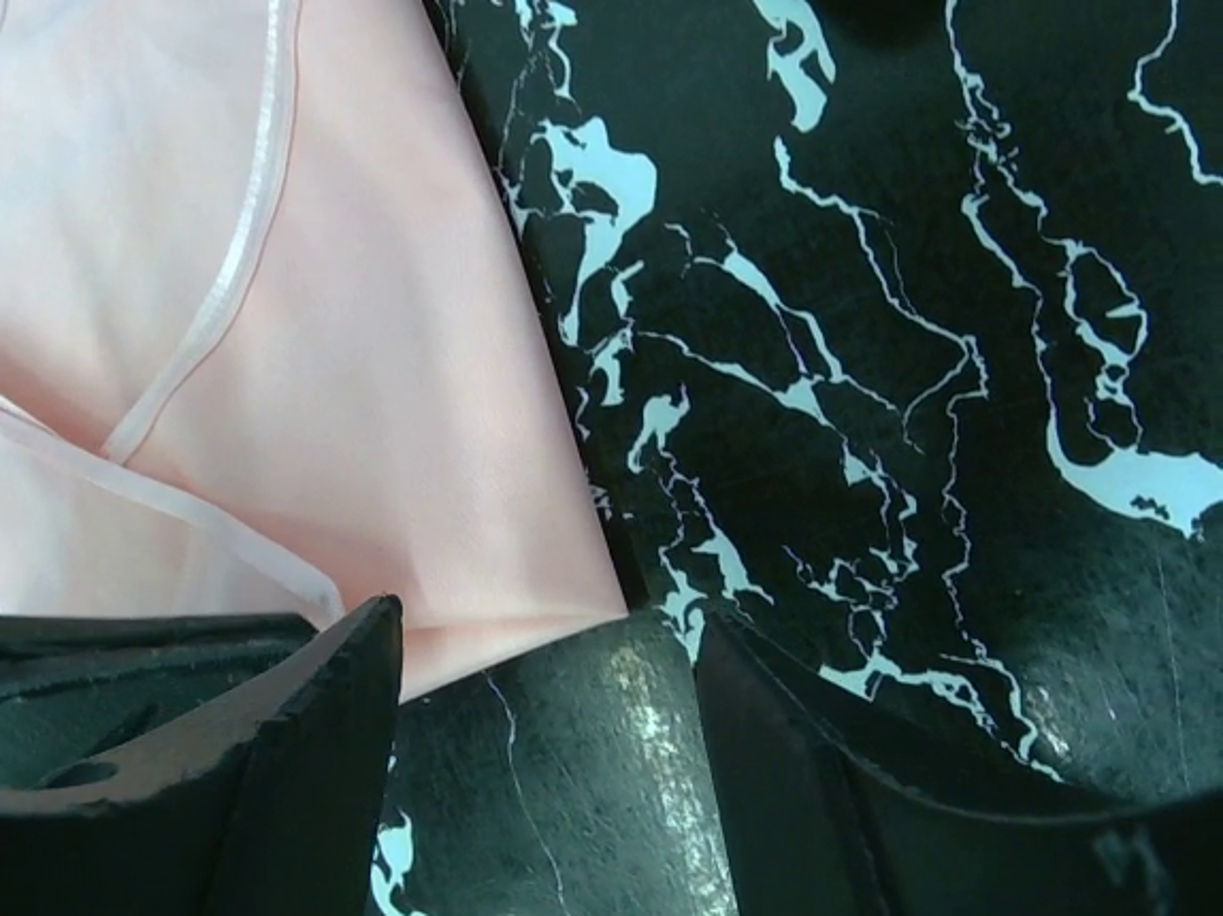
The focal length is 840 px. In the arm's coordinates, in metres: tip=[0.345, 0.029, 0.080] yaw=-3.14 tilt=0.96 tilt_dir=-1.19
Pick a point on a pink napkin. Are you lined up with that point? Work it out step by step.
Pink napkin: at (235, 371)
Going straight down, the gripper lands at: (669, 597)
Error right in the picture ≈ -0.141 m
Error up in the picture ≈ 0.067 m
Picture right, in the arm's axes = (cos(yaw), sin(yaw)) = (cos(-3.14), sin(-3.14)) = (-1.000, -0.002)
Picture up, in the arm's axes = (-sin(yaw), cos(yaw)) = (0.002, -1.000)
Move = error right * picture right + error up * picture up = -0.141 * (-1.000, -0.002) + 0.067 * (0.002, -1.000) = (0.141, -0.067) m
New position = tip + move = (0.345, 0.029) + (0.141, -0.067) = (0.486, -0.038) m
Distance to move = sqrt(0.141^2 + (-0.067)^2) = 0.156 m
Lined up (within 0.02 m)? 0.156 >= 0.02, so no
